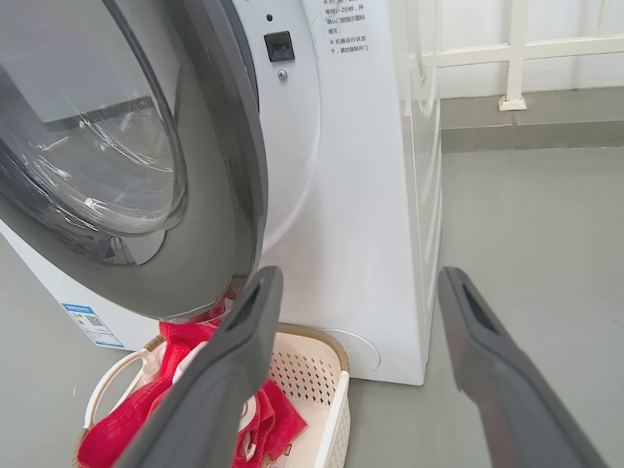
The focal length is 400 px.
**What depth would a depth sensor at the camera report for the white railing at 597,43?**
~1042 mm

**What depth would a depth sensor at the camera report for point 346,38?**
~313 mm

**What depth would a depth sensor at the camera report for point 15,256?**
~1261 mm

**What depth would a depth sensor at the camera report for point 464,328?**
~84 mm

**What depth would a depth sensor at the camera report for point 614,260?**
~704 mm

**What depth would a depth sensor at the camera report for point 300,401?**
~597 mm

